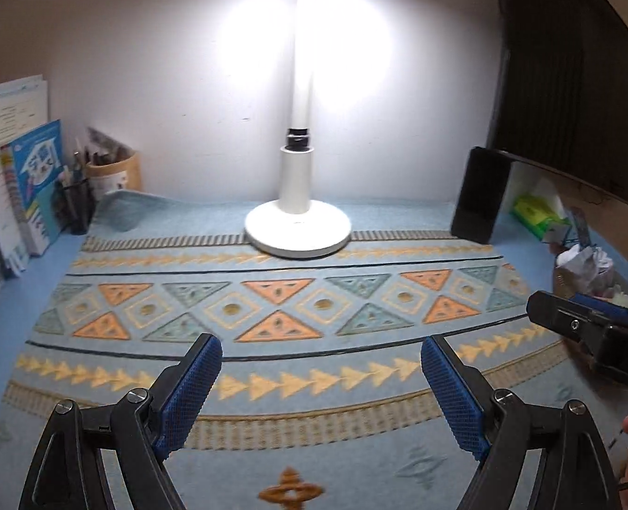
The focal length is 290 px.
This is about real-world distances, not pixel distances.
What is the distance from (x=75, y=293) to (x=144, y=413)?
1.101 feet

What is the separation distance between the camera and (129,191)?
36.7 centimetres

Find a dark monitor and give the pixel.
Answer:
(574, 102)

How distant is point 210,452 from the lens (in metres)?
0.16

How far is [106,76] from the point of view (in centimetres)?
31.3

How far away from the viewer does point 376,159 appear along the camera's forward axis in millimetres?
477

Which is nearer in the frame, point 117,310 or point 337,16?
point 117,310

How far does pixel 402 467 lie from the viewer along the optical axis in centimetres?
16.2

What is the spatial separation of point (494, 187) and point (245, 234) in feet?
1.31

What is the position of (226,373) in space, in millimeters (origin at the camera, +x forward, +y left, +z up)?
(225, 76, -102)

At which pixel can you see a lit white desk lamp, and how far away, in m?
(299,228), 0.400 m

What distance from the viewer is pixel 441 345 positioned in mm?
98

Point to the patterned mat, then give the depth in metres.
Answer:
[276,302], 0.301 metres

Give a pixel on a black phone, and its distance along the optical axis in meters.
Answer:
(481, 195), 0.403 meters

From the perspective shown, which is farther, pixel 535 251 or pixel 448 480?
pixel 535 251

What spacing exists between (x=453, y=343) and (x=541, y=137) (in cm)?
41.6

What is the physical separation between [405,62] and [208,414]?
21.19 inches

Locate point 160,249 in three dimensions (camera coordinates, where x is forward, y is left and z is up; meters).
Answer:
(0.363, 0.216, 0.008)

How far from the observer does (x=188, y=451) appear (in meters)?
0.16

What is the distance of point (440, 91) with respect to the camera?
41.3cm

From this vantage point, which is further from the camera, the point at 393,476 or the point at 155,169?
the point at 155,169
